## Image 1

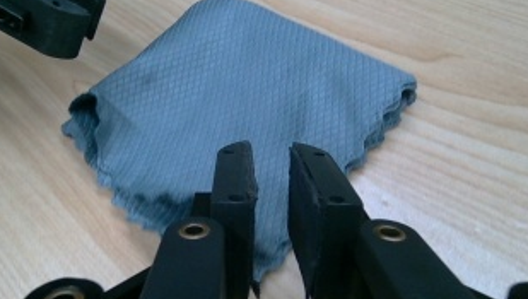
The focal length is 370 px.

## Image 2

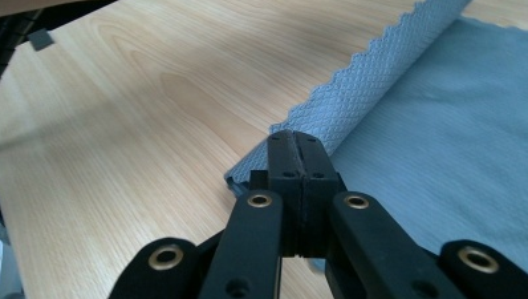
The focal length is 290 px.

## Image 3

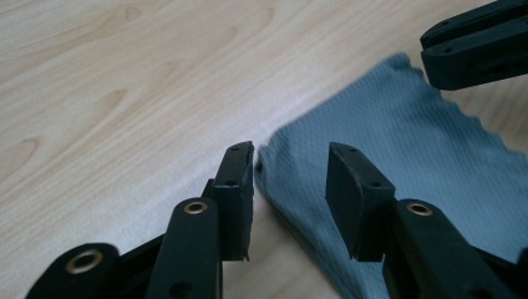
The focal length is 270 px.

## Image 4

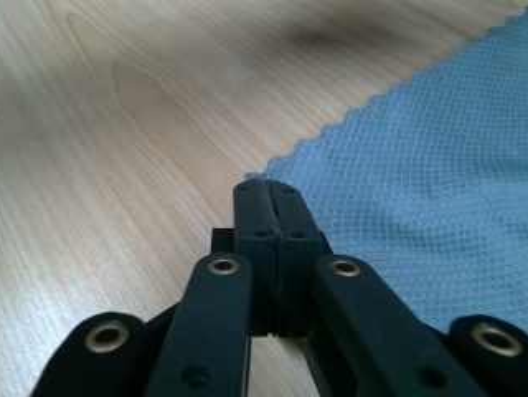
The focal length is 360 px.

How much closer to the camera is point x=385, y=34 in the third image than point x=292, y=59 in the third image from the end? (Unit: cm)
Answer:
5.2 centimeters
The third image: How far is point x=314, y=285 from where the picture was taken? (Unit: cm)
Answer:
Approx. 11.4 centimeters
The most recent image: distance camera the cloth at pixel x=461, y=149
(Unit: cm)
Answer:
Approx. 17.0 centimeters
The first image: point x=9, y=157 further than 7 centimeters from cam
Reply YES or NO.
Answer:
YES
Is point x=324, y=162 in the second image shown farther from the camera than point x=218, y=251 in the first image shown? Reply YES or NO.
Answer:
YES
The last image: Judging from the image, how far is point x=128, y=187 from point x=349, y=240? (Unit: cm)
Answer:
Approx. 9.2 centimeters
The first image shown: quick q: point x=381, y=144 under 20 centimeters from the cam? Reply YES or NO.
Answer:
YES
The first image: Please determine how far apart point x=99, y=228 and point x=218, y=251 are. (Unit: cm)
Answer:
Approx. 10.7 centimeters
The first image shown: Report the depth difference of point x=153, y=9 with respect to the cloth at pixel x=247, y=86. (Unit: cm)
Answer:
Approx. 5.9 centimeters
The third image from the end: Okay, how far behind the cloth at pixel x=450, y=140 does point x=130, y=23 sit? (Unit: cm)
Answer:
Approx. 15.3 centimeters
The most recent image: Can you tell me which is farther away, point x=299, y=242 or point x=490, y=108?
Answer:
Point x=490, y=108
